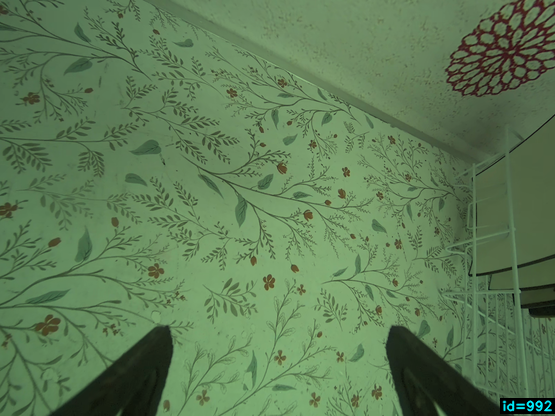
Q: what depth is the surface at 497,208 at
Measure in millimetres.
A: Roughly 376 millimetres.
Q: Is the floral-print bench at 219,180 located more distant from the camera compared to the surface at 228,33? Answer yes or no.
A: No.
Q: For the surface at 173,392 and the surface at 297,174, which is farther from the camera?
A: The surface at 297,174.
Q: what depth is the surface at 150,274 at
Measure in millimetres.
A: Roughly 246 millimetres.
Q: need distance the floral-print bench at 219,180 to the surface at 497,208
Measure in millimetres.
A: Roughly 443 millimetres.
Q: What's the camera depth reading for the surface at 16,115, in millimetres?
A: Roughly 240 millimetres.
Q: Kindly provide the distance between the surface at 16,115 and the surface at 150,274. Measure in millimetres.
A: Roughly 204 millimetres.
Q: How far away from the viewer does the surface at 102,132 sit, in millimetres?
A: Roughly 266 millimetres.
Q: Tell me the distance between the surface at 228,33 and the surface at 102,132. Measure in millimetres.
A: Roughly 249 millimetres.
